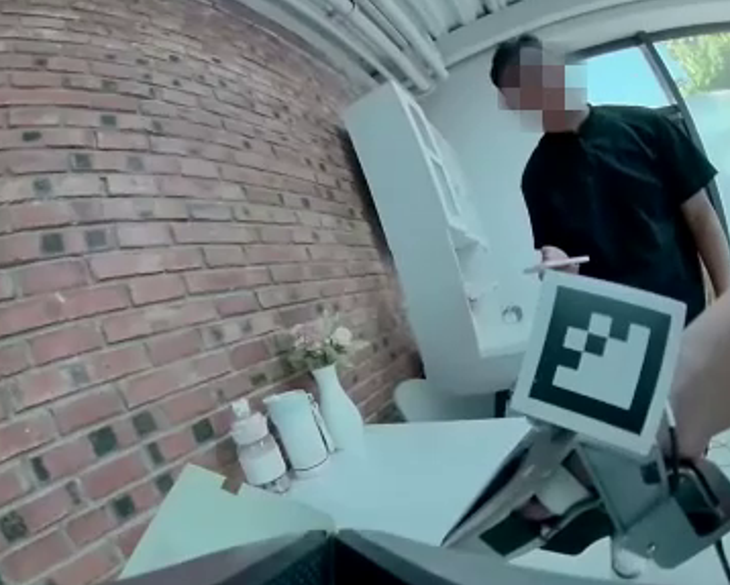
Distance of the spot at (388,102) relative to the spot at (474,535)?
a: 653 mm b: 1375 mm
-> b
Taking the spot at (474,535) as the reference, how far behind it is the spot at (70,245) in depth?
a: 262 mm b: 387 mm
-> a
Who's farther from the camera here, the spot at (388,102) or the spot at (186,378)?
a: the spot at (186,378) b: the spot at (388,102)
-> b
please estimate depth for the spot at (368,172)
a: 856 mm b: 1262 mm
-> b
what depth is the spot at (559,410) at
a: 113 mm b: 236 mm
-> a
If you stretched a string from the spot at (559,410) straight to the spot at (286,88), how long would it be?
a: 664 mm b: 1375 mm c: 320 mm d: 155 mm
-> b
